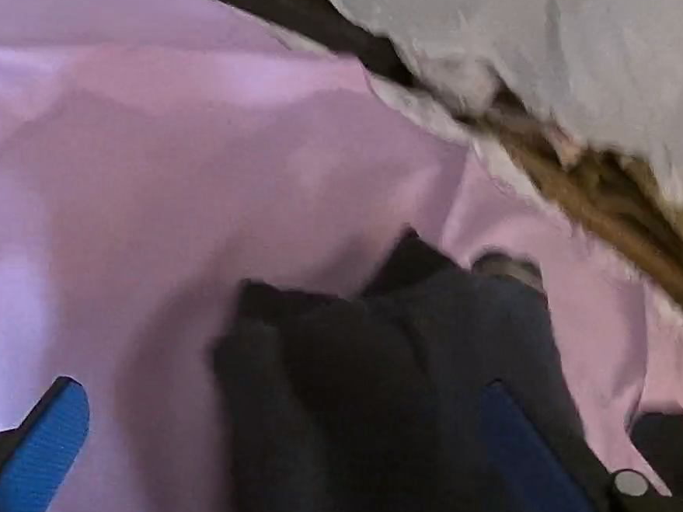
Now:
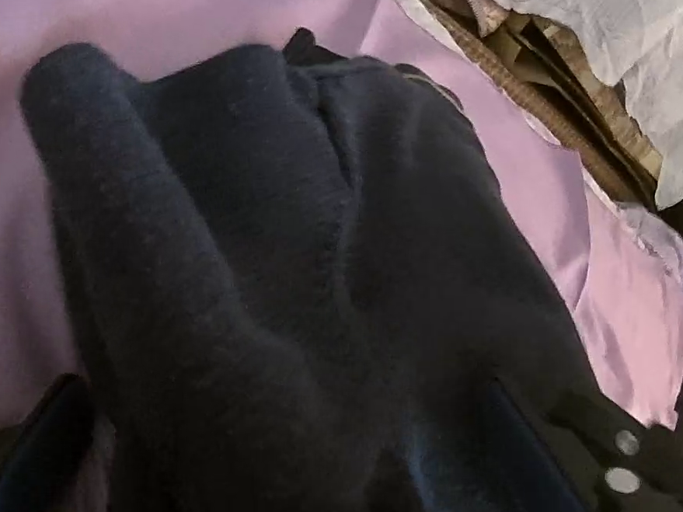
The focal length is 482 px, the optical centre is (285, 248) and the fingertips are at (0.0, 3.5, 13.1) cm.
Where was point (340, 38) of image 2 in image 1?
[432, 219]
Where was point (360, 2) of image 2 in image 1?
[447, 179]
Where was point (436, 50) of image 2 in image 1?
[515, 211]
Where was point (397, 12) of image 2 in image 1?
[481, 175]
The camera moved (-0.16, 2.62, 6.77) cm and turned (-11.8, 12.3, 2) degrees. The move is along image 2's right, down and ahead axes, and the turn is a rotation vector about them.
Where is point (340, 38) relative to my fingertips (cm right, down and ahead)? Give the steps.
Match in image 1: (432, 219)
Lens distortion: too large to triangulate
Depth by eye ≈ 23.2 cm
Right of the camera ≈ 2.9 cm
Down from the camera ≈ -10.9 cm
Offset = (right, down, depth) − fingertips = (2.9, -10.9, 23.2) − (0.0, 3.5, 13.1) = (2.9, -14.4, 10.1) cm
Between the fingers? no
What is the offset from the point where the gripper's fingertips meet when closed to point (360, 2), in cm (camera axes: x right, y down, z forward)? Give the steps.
Match in image 1: (447, 179)
Lens distortion: too large to triangulate
Depth by eye ≈ 26.1 cm
Right of the camera ≈ 4.5 cm
Down from the camera ≈ -14.9 cm
Offset = (right, down, depth) − fingertips = (4.5, -14.9, 26.1) − (0.0, 3.5, 13.1) = (4.5, -18.4, 13.0) cm
Between the fingers? no
